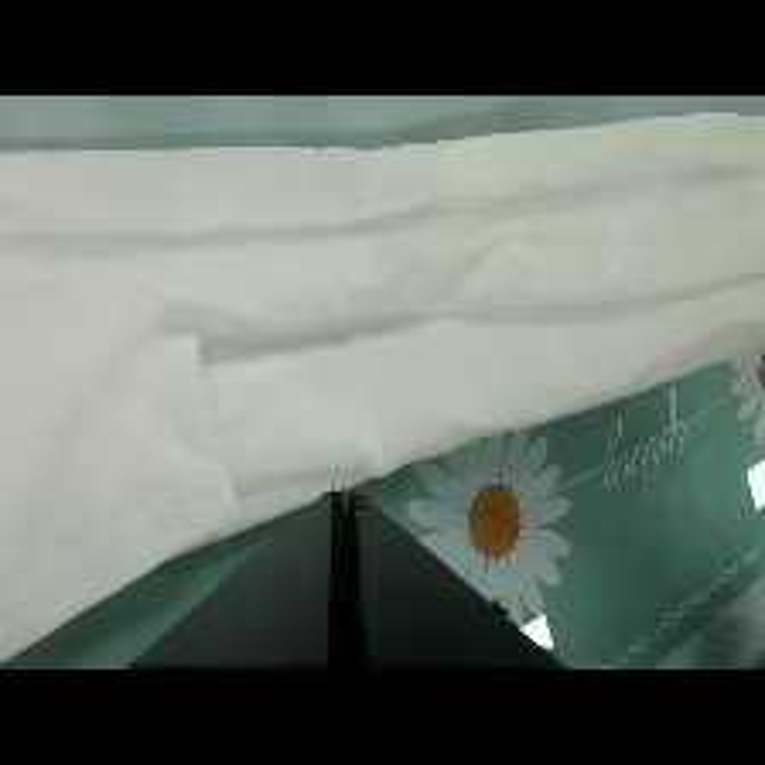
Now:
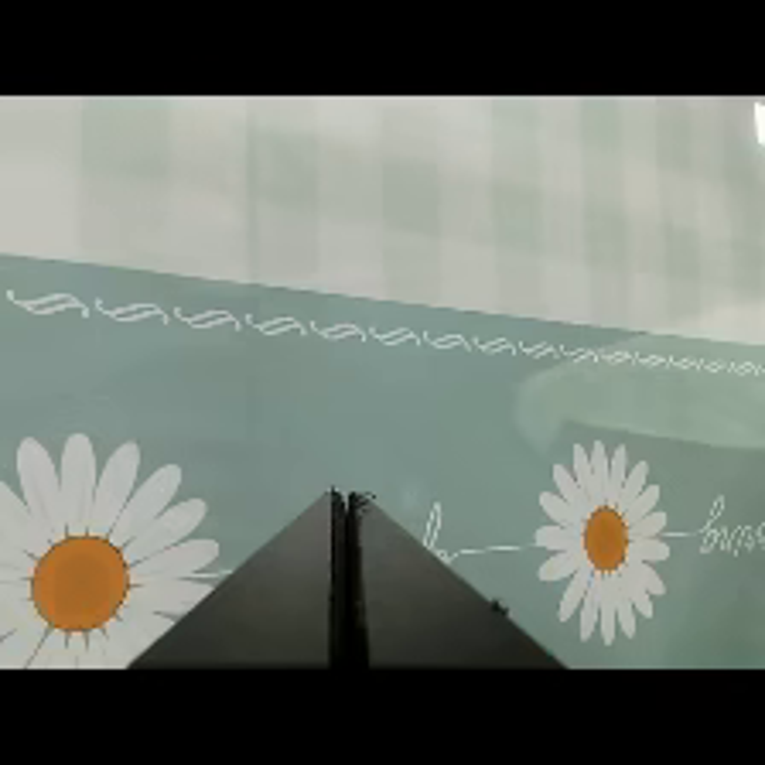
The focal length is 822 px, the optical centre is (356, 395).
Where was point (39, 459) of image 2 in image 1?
out of view
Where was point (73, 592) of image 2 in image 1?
out of view
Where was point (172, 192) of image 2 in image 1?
out of view
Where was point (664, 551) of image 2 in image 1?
[563, 506]
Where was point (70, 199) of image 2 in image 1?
out of view
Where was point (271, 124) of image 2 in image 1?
out of view
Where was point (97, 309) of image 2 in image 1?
out of view
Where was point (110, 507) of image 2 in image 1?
out of view
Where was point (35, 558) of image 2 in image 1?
out of view
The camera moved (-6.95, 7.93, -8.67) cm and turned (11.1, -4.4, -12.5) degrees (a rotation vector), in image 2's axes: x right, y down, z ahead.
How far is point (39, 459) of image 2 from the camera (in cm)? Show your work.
Same point in image 1: out of view, so can't triangulate
Depth by eye ~ 31.9 cm
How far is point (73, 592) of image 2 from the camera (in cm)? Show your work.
Same point in image 1: out of view, so can't triangulate
Depth by eye ~ 32.0 cm
